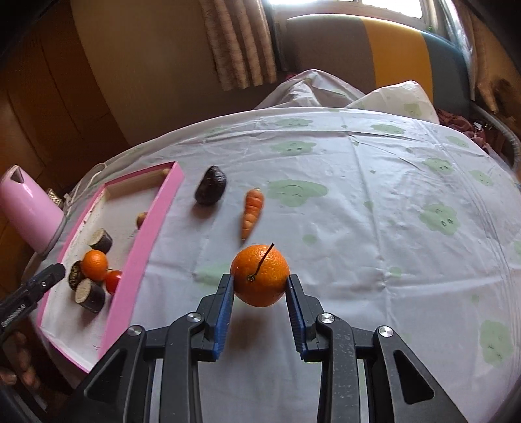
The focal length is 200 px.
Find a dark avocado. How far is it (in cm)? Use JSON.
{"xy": [210, 190], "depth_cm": 22.0}
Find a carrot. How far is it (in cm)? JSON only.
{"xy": [254, 200], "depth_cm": 20.2}
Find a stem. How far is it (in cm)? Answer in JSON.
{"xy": [252, 276], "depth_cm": 11.5}
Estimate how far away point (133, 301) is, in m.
0.162
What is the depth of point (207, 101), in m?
1.082
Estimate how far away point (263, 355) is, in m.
0.120
